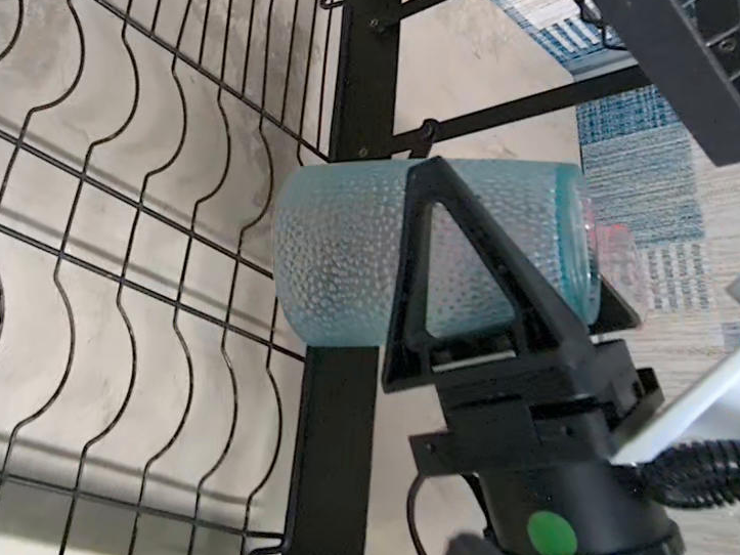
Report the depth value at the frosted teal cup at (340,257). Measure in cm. Around 30.0cm.
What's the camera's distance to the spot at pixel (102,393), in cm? About 32.1cm.
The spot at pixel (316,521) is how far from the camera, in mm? 386mm from the camera.
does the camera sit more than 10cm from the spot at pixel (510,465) Yes.
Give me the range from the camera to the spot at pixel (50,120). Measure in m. Around 0.297m.
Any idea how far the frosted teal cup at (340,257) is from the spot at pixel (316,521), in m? Roughly 0.154m.
